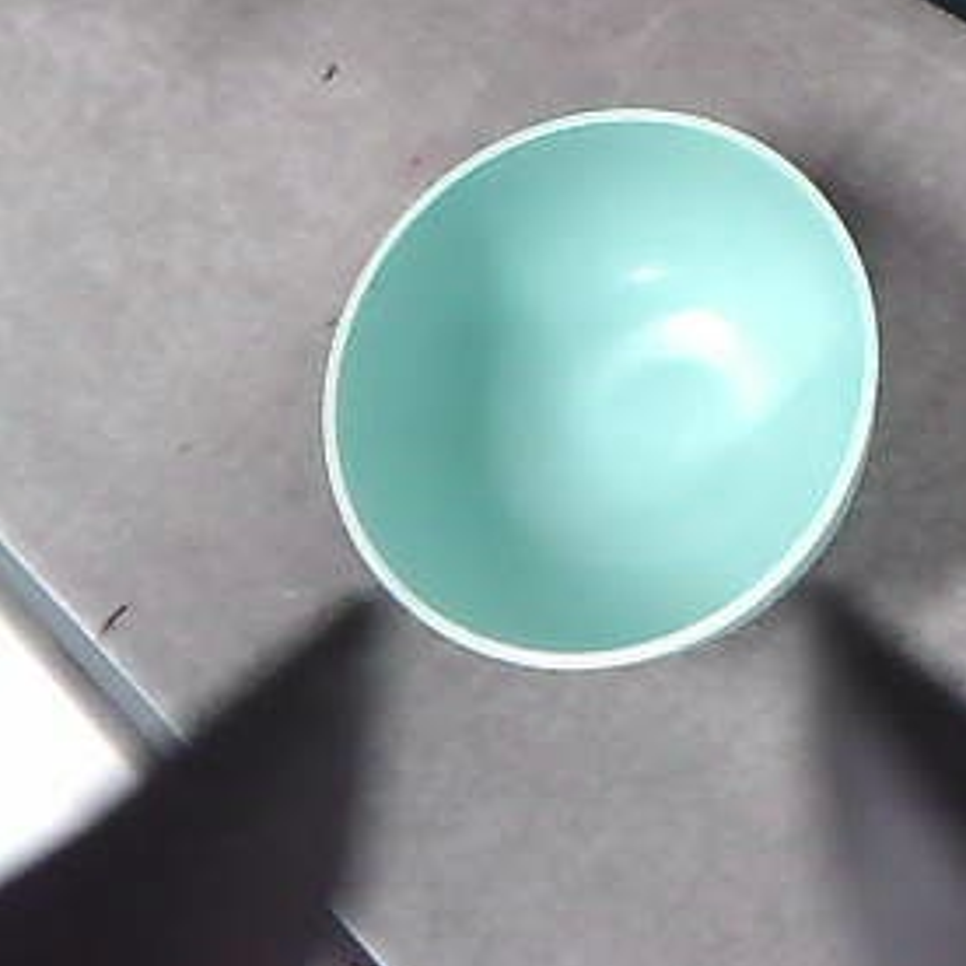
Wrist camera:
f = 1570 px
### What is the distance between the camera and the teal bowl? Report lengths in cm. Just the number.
38.1

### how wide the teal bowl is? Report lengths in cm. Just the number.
12.4

